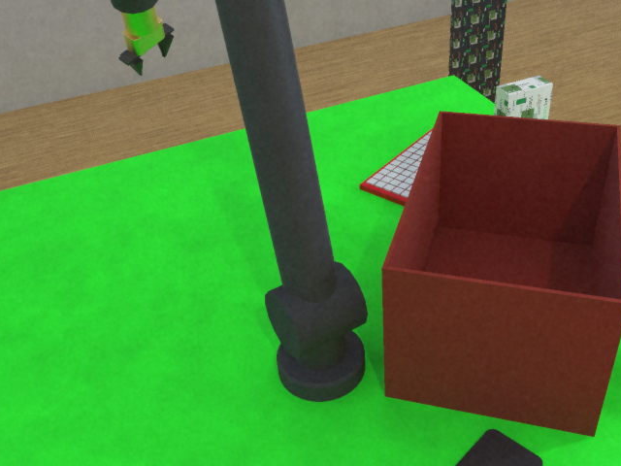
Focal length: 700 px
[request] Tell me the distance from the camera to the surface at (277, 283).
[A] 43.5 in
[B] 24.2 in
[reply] A
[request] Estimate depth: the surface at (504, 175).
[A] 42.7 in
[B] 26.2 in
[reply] A
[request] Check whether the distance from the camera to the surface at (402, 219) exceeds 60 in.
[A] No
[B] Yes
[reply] A
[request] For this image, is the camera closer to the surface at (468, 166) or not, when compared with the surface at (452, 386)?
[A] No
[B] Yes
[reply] A
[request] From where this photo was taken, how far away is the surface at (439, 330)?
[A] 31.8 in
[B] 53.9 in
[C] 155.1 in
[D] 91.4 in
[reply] A
